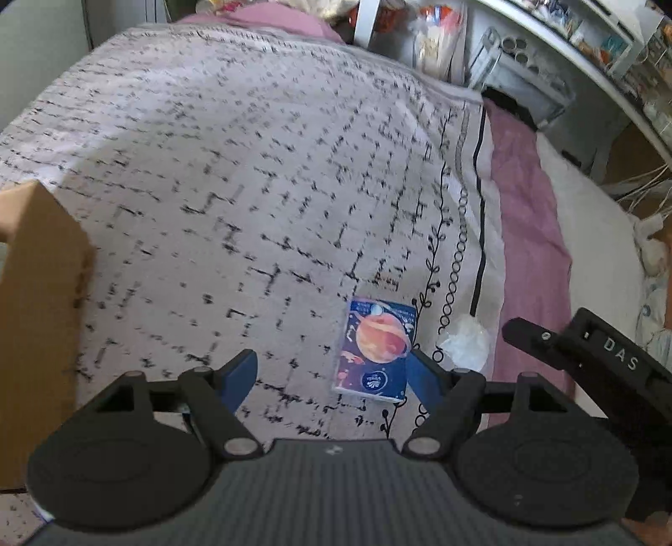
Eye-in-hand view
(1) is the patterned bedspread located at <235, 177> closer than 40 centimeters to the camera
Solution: yep
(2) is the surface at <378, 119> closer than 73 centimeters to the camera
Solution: yep
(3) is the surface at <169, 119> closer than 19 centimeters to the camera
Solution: nope
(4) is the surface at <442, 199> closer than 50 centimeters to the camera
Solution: yep
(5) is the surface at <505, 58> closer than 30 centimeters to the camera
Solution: nope
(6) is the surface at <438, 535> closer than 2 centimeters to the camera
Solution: nope
